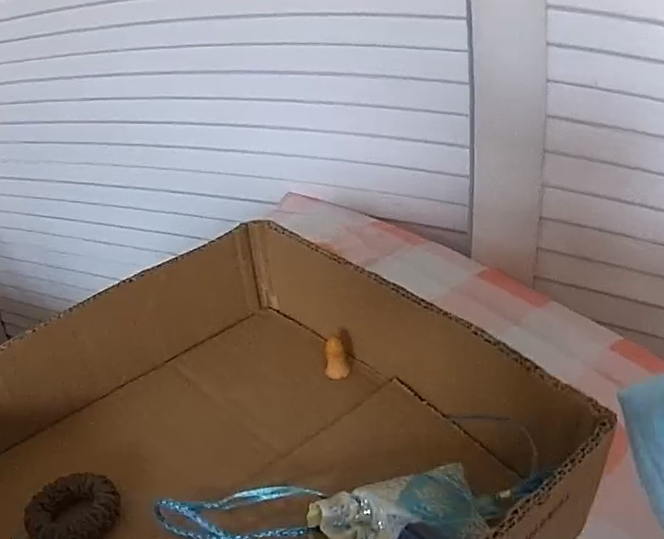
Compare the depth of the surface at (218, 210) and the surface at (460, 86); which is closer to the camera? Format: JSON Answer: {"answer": "surface at (460, 86)"}
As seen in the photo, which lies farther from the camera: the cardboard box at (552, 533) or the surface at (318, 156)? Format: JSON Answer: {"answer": "surface at (318, 156)"}
